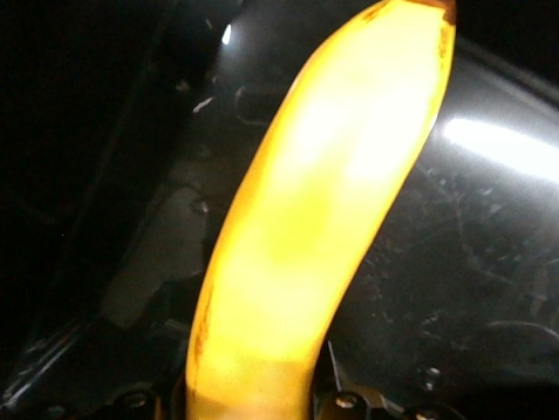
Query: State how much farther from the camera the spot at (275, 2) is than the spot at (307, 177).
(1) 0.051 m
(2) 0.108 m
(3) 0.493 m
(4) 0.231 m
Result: 1
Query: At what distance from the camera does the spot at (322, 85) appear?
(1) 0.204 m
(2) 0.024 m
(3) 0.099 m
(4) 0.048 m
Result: 3
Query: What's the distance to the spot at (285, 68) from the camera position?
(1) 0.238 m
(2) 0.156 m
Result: 2
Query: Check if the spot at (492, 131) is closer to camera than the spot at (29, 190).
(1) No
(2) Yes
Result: 2
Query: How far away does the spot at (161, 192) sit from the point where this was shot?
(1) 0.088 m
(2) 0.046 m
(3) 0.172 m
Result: 3
